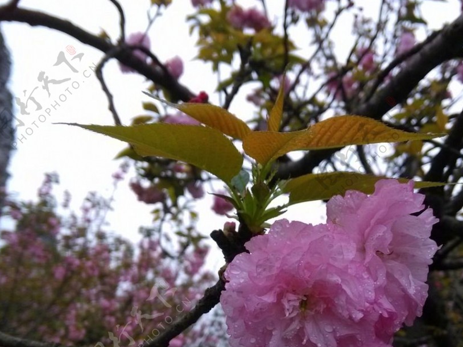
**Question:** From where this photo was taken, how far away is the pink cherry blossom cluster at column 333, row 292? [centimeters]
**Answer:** Close to 29.0 cm.

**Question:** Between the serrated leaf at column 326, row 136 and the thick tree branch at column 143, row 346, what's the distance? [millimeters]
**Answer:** My estimate is 146 mm.

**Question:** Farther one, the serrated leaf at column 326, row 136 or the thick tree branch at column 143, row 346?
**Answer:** The thick tree branch is farther.

